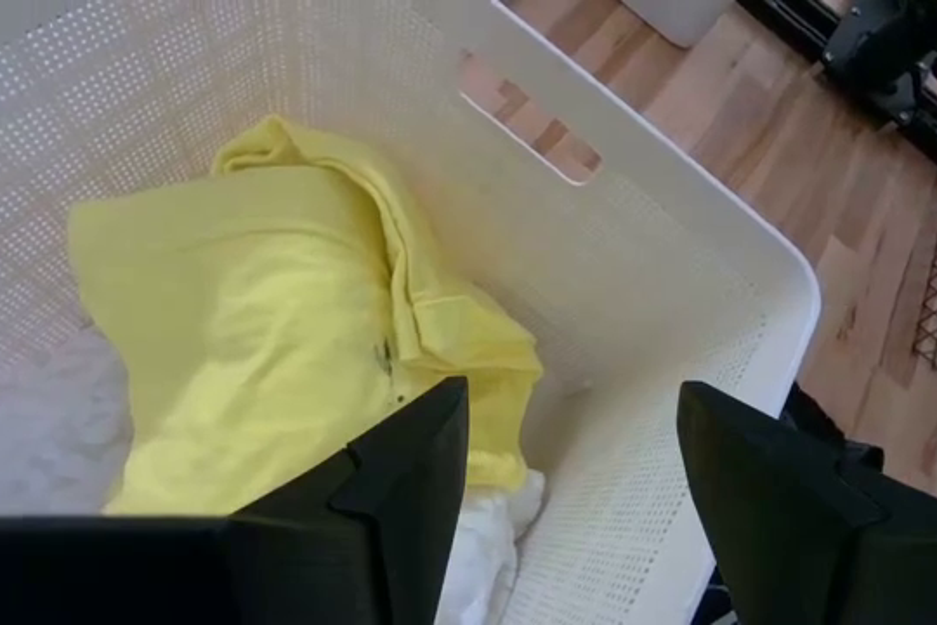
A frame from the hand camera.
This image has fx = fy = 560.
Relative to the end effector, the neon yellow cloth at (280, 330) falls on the left.
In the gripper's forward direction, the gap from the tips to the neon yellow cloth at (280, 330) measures 0.114 m.
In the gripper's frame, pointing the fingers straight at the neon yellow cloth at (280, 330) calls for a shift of 0.110 m to the left and 0.027 m down.
